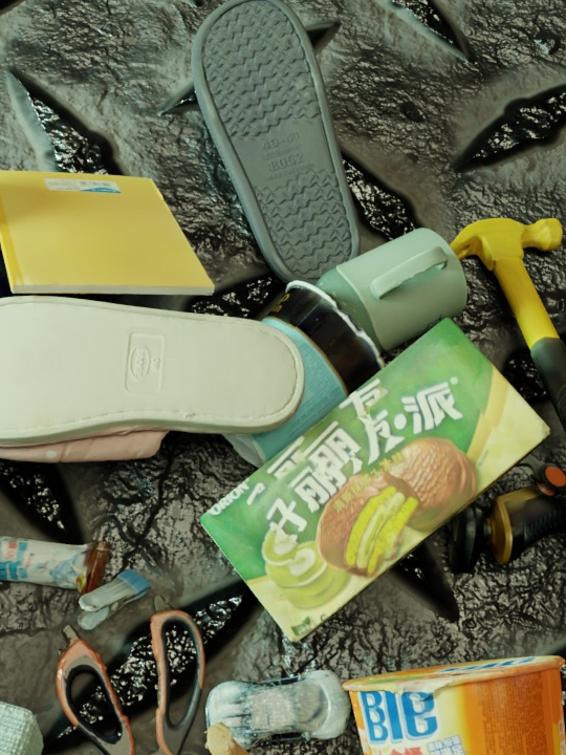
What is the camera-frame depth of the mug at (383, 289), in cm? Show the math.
Edge pixels: (347, 313), (458, 258)
Physical size parallel to the image plane ≈ 10.2 cm
Apparent size = √((458 - 347)² + (313 - 258)²) = 124 px
Focal length ≈ 960 px
Distance from the camera = focal length · physical size / apparent size = 960 · 10.2 / 124 = 79.0 cm
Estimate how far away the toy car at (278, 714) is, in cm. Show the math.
Edge pixels: (206, 718), (350, 702)
Physical size parallel to the image plane ≈ 10.2 cm
Apparent size = √((350 - 206)² + (718 - 702)²) = 145 px
Distance from the camera = focal length · physical size / apparent size = 960 · 10.2 / 145 = 67.5 cm
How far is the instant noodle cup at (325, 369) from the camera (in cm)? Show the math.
Edge pixels: (225, 437), (350, 317)
Physical size parallel to the image plane ≈ 13.6 cm
Apparent size = √((350 - 225)² + (437 - 317)²) = 173 px
Distance from the camera = focal length · physical size / apparent size = 960 · 13.6 / 173 = 75.5 cm
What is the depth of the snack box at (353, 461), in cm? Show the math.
Edge pixels: (245, 584), (502, 375)
Physical size parallel to the image plane ≈ 24.3 cm
Apparent size = √((502 - 245)² + (584 - 375)²) = 331 px
Distance from the camera = focal length · physical size / apparent size = 960 · 24.3 / 331 = 70.5 cm
